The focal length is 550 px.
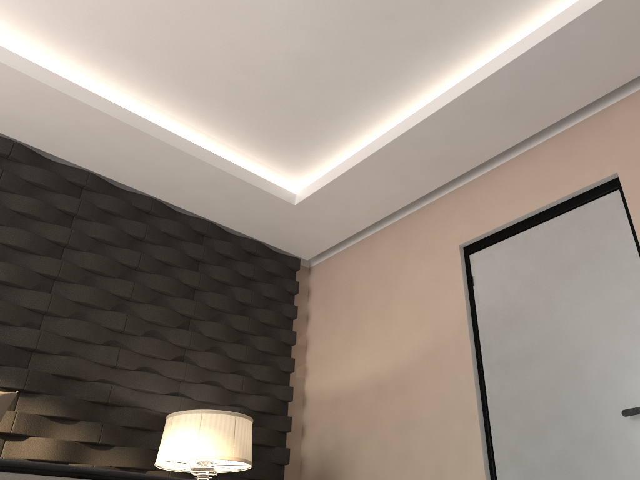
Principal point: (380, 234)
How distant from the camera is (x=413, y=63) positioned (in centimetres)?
287

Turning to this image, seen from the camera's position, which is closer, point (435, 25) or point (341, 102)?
point (435, 25)

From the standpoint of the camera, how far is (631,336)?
2.47 metres

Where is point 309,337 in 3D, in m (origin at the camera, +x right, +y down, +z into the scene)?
(-0.53, 0.77, 4.11)

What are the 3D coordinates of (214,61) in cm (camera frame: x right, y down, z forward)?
(-85, -89, 283)

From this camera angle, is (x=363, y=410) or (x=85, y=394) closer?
(x=85, y=394)

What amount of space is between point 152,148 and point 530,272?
2.22 meters

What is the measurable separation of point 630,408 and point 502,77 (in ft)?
5.38

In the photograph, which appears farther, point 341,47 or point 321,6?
point 341,47

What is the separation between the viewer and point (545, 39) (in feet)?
8.31

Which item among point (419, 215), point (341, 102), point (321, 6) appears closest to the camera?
point (321, 6)

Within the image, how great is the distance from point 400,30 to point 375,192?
3.72 feet

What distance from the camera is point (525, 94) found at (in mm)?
2829

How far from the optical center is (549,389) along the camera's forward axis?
266cm

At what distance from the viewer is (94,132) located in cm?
300

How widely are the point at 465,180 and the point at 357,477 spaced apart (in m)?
1.93

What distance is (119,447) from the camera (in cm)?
284

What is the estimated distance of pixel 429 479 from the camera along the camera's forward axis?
2912 millimetres

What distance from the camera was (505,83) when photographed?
2.76 metres

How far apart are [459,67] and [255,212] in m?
1.66

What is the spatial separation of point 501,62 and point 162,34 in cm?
166

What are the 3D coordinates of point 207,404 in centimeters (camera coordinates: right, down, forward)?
(-104, 102, 331)

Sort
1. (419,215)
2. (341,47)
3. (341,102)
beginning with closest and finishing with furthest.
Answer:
(341,47), (341,102), (419,215)
